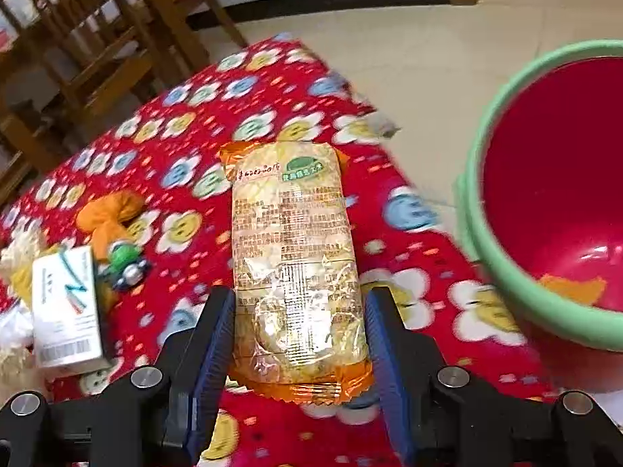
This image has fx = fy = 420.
### Say right or left: which way should the white carton at x=68, y=309 move to be centred horizontally in this photo?
right

### If you use the white carton at x=68, y=309 as a reference, is the long snack packet on the left or the right in the photo?
right

### Which way, closer to the camera or farther from it, must the long snack packet be carried to arrive at the white carton at x=68, y=309?
farther

### Is the long snack packet under 1.7 centimetres across?
no

